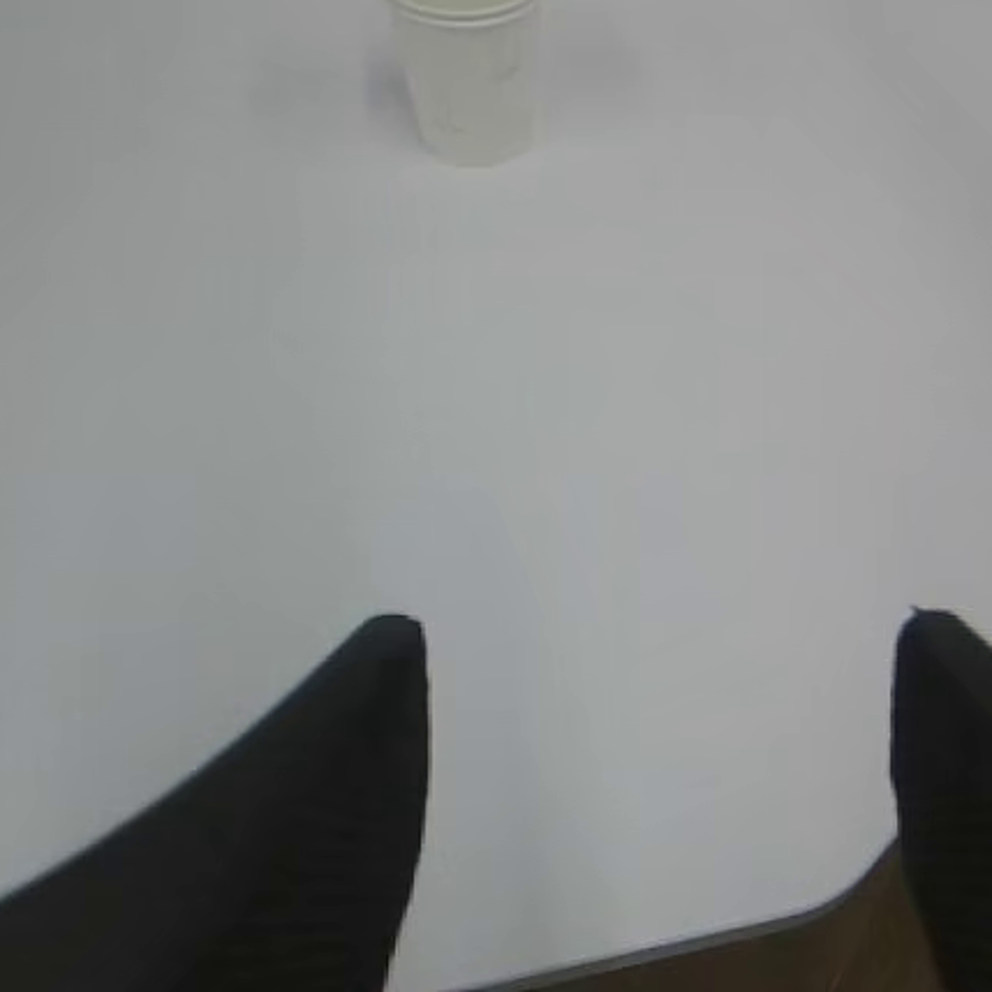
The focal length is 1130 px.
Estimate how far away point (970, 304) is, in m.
0.48
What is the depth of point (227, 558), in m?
0.40
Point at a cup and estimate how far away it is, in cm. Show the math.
Position in the image: (468, 40)
Endpoints: (396, 43), (532, 43)
Span in pixels = 532 - 396 = 136 px
Real span ≈ 5.8 cm
Distance from the camera = focal length * real span / span in pixels = 1130 * 5.8 / 136 = 48.2 cm
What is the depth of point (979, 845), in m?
0.09
